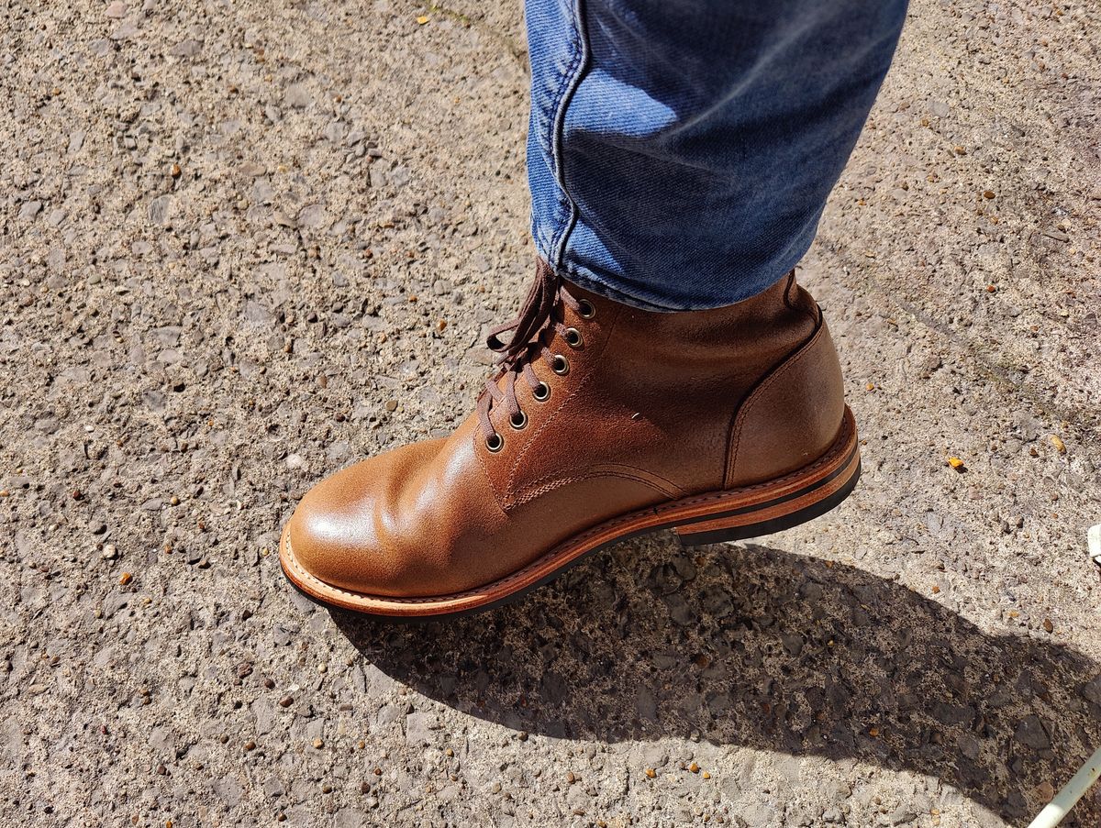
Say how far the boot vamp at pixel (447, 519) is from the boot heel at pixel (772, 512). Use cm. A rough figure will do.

Straight-line distance, the boot vamp at pixel (447, 519) to the boot heel at pixel (772, 512): 16 centimetres.

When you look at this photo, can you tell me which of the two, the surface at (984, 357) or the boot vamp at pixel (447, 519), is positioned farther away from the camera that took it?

Between the surface at (984, 357) and the boot vamp at pixel (447, 519), the greater distance from the camera belongs to the surface at (984, 357).

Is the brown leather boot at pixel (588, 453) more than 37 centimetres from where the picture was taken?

Yep.

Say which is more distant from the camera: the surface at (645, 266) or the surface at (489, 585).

Between the surface at (645, 266) and the surface at (489, 585), the object deeper in the scene is the surface at (489, 585).

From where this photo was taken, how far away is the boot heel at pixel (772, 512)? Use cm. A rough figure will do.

Seen from the camera, the boot heel at pixel (772, 512) lies at a depth of 57 centimetres.

